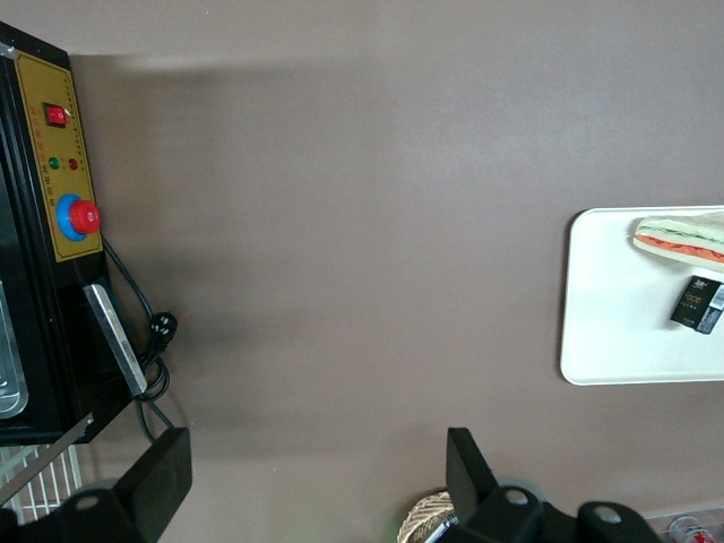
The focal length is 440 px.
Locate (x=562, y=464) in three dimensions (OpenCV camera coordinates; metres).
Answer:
(0.300, 0.283, 0.661)

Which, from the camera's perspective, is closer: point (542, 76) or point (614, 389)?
point (542, 76)

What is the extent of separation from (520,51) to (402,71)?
5.80 inches

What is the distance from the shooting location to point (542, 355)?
0.62 meters

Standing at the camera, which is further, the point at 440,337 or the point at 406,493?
the point at 406,493

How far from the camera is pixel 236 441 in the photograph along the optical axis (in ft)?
2.12

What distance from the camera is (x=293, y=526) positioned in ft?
2.23

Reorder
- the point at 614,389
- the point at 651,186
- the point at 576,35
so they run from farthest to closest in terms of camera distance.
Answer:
the point at 614,389
the point at 651,186
the point at 576,35

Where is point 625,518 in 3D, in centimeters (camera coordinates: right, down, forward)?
(5.4, 5.0, 9.0)

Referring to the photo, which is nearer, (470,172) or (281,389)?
(470,172)

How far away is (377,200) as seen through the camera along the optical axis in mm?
574

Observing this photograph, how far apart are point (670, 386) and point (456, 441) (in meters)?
0.67

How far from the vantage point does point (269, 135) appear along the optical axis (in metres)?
0.56

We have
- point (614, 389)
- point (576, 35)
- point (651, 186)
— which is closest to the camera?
point (576, 35)

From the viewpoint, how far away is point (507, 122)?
55.3cm

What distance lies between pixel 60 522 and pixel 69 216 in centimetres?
49.1

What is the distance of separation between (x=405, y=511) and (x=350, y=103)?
0.60 m

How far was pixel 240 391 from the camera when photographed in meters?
0.63

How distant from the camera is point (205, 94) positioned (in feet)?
1.78

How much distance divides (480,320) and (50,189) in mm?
540

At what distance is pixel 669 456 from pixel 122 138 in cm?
89.4

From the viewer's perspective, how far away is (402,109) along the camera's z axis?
549 mm

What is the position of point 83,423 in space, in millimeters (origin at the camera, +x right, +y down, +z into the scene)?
(-320, 166, 494)
